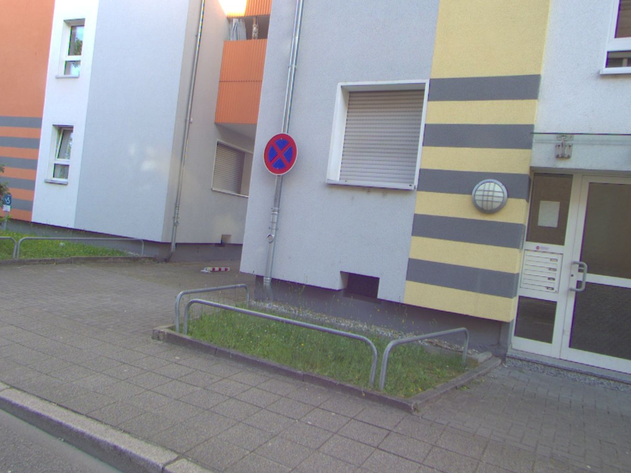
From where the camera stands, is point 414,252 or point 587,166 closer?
point 587,166

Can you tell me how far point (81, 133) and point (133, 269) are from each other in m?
4.64

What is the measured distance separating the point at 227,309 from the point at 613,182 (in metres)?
5.22

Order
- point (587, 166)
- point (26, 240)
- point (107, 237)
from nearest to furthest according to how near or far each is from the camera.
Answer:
1. point (587, 166)
2. point (26, 240)
3. point (107, 237)

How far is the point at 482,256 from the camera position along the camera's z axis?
238 inches

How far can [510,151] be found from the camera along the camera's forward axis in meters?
5.91

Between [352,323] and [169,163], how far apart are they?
6.89 meters

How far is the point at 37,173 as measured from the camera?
13.2m

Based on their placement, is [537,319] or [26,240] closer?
[537,319]

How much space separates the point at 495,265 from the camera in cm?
596

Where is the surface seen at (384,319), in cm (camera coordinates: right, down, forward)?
(91, 106, 667)

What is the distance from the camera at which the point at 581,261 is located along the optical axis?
597cm

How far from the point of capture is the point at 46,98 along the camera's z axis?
1320cm

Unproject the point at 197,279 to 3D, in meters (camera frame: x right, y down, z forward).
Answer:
(-2.45, 0.85, 10.09)

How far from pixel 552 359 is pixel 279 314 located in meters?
3.40

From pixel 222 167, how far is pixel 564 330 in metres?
10.4

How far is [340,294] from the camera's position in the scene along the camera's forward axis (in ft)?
22.9

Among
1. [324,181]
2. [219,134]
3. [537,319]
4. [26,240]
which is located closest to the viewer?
[537,319]

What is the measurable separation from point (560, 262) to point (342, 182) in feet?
9.65

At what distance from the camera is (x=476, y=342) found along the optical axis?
6154 millimetres

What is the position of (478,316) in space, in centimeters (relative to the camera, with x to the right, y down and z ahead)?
(193, 91, 600)

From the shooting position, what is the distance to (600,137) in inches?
220

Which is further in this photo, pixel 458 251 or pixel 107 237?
pixel 107 237
